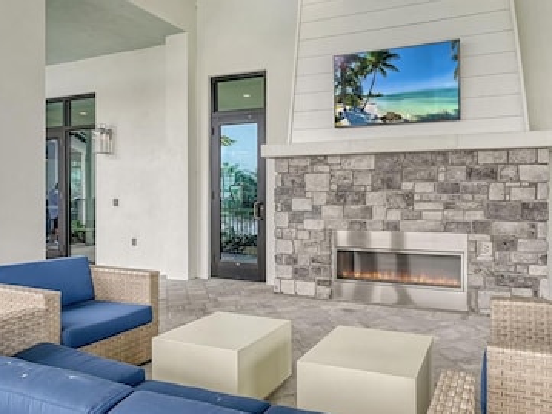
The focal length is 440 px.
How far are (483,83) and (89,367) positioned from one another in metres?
4.04

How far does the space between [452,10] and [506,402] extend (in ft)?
13.2

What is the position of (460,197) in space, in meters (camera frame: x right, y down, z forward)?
(1.83, -0.09, 4.17)

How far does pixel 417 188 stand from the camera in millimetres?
4371

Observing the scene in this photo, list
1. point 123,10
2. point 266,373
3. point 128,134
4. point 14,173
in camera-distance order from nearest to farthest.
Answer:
1. point 266,373
2. point 14,173
3. point 123,10
4. point 128,134

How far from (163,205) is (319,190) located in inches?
98.5

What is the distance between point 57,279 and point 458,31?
4163 mm

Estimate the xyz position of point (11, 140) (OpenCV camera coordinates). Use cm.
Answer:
(-221, -56, 405)

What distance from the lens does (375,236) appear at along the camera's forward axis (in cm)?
459

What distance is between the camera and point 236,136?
6.13 meters

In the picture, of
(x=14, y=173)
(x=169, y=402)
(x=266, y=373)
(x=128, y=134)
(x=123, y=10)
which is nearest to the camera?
(x=169, y=402)

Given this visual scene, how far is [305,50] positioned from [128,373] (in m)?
4.13

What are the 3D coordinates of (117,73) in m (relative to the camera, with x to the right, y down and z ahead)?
(-2.33, -2.01, 6.95)

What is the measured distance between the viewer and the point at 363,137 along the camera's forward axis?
469 centimetres

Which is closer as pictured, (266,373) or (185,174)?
(266,373)

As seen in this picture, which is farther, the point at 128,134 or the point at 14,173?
the point at 128,134

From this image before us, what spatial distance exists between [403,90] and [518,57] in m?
1.14

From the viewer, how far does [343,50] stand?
483cm

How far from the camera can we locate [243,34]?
5.88m

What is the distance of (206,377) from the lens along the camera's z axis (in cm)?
234

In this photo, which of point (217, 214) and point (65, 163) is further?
point (65, 163)

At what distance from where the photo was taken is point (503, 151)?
3978 mm

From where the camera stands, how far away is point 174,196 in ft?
20.5
